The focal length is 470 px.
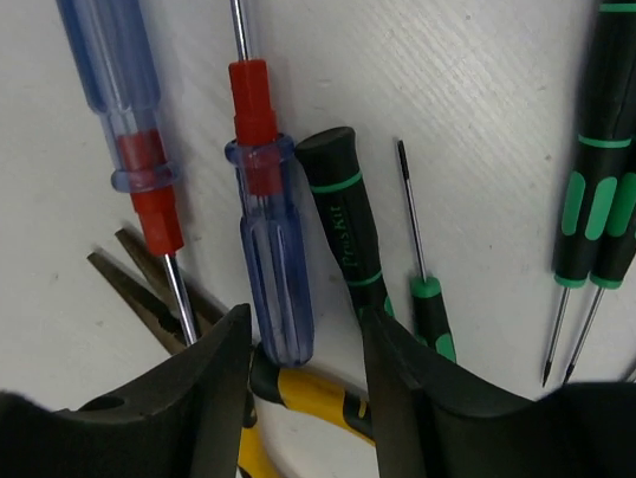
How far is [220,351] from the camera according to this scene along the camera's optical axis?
0.334 feet

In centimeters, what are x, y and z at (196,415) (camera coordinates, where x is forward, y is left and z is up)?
(7.5, 2.0, -2.9)

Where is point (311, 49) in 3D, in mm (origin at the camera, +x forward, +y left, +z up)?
(132, 2, 54)

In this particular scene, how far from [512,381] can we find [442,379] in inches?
4.55

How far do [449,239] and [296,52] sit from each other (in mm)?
77

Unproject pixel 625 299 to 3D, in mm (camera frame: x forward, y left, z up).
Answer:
(166, -110, -22)

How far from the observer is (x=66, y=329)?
0.175 meters

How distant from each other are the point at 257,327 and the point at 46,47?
111 millimetres

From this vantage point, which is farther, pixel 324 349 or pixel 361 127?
pixel 324 349

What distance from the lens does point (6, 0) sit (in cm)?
12.8

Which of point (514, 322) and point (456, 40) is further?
point (514, 322)

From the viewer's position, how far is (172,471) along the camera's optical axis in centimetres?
6.2

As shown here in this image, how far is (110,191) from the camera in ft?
0.496

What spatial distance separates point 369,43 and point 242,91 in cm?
3.9

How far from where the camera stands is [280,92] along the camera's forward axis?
0.138 metres

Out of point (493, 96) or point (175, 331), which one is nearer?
point (493, 96)

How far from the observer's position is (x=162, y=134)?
0.469 feet

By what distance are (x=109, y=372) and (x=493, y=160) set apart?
163 mm

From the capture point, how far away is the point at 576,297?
0.166 m

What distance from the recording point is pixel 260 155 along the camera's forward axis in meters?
0.130

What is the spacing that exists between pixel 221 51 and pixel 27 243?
3.78 inches
